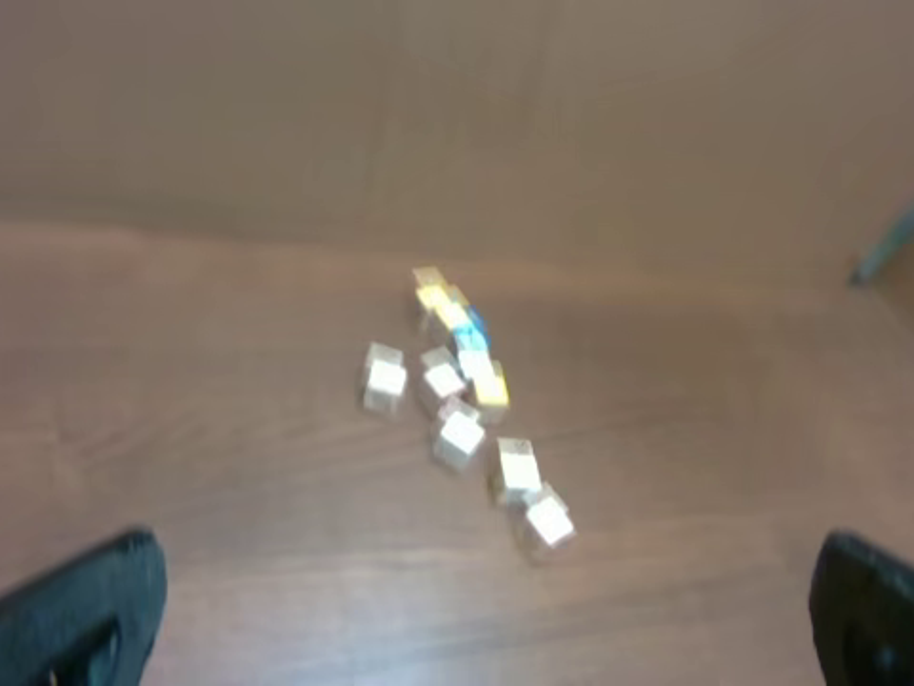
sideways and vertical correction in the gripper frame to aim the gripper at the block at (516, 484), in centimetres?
Right 3.1 centimetres and down 25.0 centimetres.
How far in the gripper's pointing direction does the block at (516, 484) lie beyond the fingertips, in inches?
About 13.0 inches.
